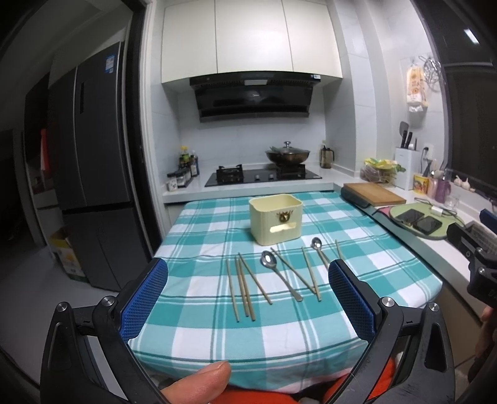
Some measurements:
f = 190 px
- Quick check: is the cream utensil holder near 275,221 more than 4.2 in wide? (yes/no)
- Yes
- Compared with the cream utensil holder near 275,221, is the wooden chopsticks near 245,286 down or up in the picture?
- Down
- Toward the cream utensil holder near 275,221, how far does the smaller spoon near 317,246 need to go in each camera direction: left/right, up/down, forward/back?
- Left by 5.4 in / up by 3.2 in / forward by 0.6 in
